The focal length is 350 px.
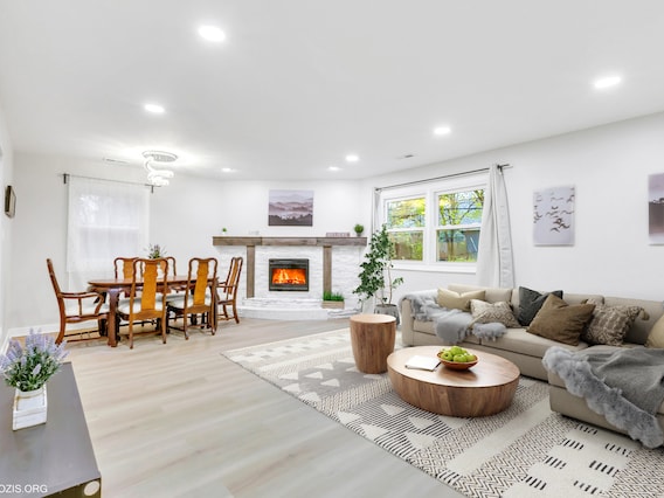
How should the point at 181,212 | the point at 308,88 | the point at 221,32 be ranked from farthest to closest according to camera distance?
the point at 181,212 → the point at 308,88 → the point at 221,32

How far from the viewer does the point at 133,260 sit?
4377 millimetres

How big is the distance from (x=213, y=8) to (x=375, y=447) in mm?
2685

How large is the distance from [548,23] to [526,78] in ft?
2.41

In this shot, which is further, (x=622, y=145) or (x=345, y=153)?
(x=345, y=153)

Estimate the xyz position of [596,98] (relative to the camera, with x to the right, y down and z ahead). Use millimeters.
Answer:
(2331, -1321, 3097)

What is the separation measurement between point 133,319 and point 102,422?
2.07 m

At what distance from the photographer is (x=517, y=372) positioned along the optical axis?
8.65ft

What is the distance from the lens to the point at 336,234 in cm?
664

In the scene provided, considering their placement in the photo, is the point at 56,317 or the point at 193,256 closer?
the point at 56,317

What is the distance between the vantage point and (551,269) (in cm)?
413

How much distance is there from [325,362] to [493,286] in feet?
7.97

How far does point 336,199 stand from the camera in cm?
676

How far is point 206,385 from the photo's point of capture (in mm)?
3052

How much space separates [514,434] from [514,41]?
2.51 m

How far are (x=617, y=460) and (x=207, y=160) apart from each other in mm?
5516

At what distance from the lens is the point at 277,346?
14.0 ft

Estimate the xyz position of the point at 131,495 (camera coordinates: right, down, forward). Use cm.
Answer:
(-95, 116, 169)

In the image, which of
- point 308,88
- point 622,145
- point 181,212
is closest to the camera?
point 308,88

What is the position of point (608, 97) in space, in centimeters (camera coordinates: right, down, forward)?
(241, -132, 307)

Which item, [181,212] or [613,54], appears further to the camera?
[181,212]

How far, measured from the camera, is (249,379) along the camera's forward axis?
10.5ft

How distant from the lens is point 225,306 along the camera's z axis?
549cm
